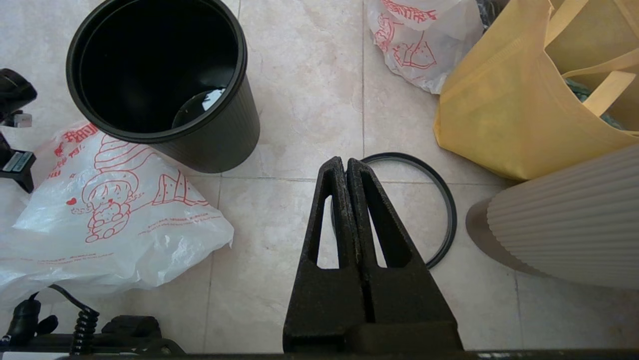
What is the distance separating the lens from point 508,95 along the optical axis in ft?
1.661

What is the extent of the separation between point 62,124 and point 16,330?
1.554ft

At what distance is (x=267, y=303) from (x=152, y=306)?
0.225 m

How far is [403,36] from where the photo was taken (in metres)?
0.636

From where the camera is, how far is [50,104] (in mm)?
713

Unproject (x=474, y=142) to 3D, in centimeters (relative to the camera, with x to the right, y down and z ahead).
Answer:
(28.9, -7.5, 59.2)

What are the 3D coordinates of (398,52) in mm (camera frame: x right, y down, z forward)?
(166, -273, 667)

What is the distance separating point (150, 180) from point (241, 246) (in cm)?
21.3

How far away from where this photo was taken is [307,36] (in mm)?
739

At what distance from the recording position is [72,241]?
20.31 inches

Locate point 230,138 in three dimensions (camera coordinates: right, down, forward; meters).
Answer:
(-0.148, -0.073, 0.535)

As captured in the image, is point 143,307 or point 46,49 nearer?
point 143,307

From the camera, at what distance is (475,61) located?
54.9 cm

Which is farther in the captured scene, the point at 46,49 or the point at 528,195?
the point at 46,49

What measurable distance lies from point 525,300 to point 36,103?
1133mm

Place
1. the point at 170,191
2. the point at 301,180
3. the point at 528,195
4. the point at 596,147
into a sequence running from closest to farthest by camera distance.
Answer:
the point at 596,147 < the point at 528,195 < the point at 170,191 < the point at 301,180

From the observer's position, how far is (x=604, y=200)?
338 mm

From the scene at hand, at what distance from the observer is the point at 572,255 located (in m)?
0.405

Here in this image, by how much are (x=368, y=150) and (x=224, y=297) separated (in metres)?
0.418

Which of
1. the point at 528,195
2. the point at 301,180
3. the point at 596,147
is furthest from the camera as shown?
the point at 301,180

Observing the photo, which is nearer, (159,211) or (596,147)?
(596,147)

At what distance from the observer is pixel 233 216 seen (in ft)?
2.164

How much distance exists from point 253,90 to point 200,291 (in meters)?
0.437
